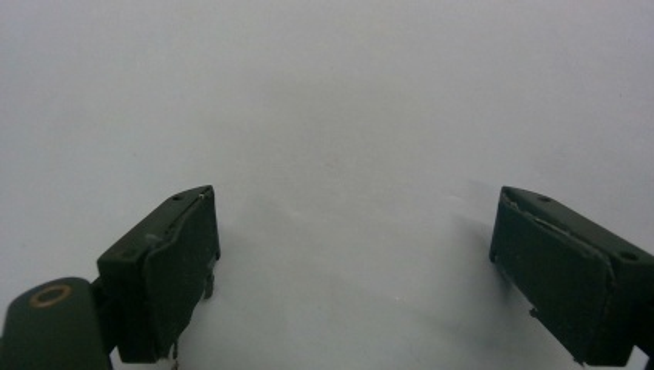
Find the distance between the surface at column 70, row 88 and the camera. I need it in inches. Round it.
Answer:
5
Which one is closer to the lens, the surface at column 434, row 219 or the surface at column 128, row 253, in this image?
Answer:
surface at column 128, row 253
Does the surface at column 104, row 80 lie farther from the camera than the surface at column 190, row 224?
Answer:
Yes
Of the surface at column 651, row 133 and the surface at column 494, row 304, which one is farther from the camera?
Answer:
surface at column 651, row 133
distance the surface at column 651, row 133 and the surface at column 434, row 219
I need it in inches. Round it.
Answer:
4
